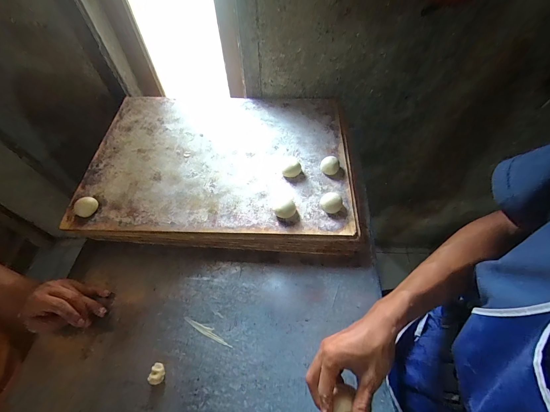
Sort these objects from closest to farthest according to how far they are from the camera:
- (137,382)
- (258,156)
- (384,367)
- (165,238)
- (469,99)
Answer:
(384,367) → (137,382) → (165,238) → (258,156) → (469,99)

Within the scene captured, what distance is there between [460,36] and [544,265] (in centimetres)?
57.7

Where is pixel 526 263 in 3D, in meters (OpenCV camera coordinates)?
(0.265, 0.061, 0.271)

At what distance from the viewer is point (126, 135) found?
2.189 ft

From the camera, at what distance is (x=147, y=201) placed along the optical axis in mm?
549

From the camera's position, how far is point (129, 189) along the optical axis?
1.868 ft

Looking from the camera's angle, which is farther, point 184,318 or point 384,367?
point 184,318

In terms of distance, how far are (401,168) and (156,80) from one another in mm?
912

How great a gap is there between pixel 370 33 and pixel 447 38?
17.2cm

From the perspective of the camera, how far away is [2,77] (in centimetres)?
77.6

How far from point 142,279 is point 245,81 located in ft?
1.845

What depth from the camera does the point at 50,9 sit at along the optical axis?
61.5cm

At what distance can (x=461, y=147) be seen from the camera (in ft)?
2.960

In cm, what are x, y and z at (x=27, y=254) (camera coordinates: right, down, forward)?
(-136.5, 27.0, 142.1)

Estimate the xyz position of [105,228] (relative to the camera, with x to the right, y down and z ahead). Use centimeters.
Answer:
(-34.0, 4.4, 51.7)

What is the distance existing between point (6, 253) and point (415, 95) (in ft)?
6.565

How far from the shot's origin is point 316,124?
670 mm

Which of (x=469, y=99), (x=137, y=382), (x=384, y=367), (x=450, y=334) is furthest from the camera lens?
(x=469, y=99)

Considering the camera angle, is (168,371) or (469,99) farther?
(469,99)

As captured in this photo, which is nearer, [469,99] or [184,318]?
[184,318]

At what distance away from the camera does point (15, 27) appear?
0.660 meters

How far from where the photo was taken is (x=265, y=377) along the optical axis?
1.390ft

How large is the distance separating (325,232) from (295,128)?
299mm
